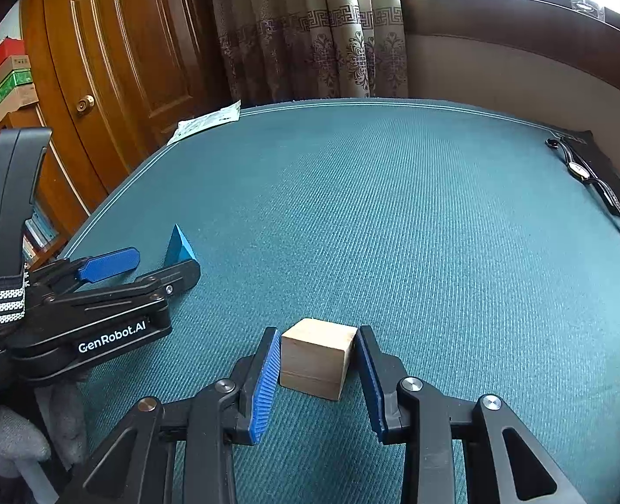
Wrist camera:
Checking: how far is the pale wooden cube at (316,357) from my camera right now? (in centimeters) Answer in JSON.
Answer: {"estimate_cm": 10.7}
Give me the depth of point (146,341). (in centimeters) Answer in JSON.
Answer: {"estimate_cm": 10.3}
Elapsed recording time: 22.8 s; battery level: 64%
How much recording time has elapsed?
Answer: 22.8 s
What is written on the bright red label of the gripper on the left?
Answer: There's no red label; the lettering is white on the black gripper, and it reads GenRobot.AI.
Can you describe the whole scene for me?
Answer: A black gripper holds a pale wooden block between its two jaws over a table covered in ribbed teal fabric. Another black gripper marked GenRobot.AI is at the left, next to a small blue pointed piece. Further back are a wooden cabinet, a patterned curtain and, at the right edge of the table, a dark item that looks like a wristwatch.
ok so point (99,337) and point (298,308), which one is further away from the camera in this shot
Answer in JSON.
Answer: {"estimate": "point (298,308)"}
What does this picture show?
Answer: It shows a gripper's jaws on either side of a small wooden block on a teal-covered table, with a second gripper at the left.
How distant is point (308,83) from the pale wooden cube at (316,357)? (in centimeters) Answer in JSON.
Answer: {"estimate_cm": 74.1}
